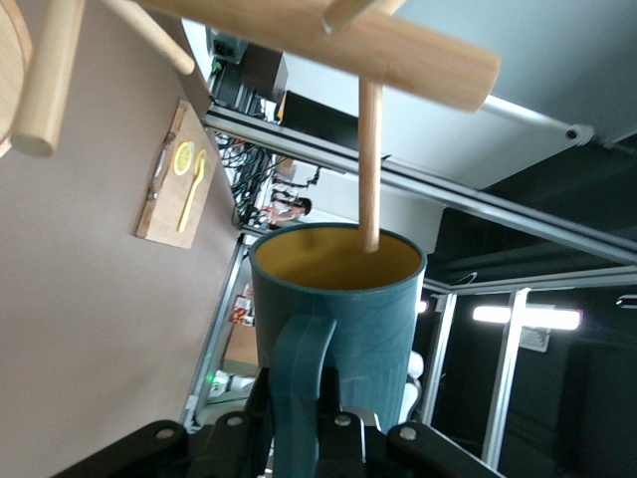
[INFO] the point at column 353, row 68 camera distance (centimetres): 15
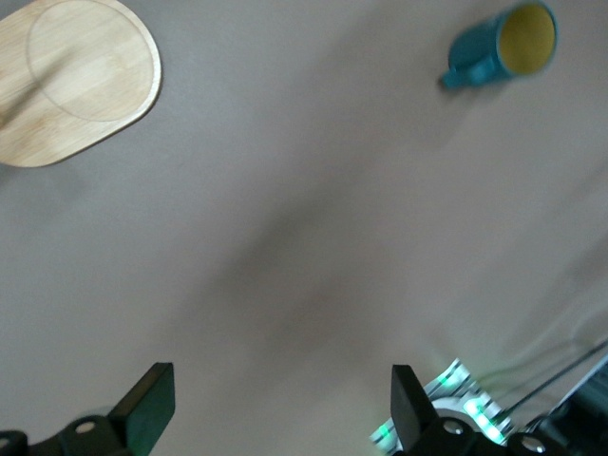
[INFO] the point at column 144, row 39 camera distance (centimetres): 39
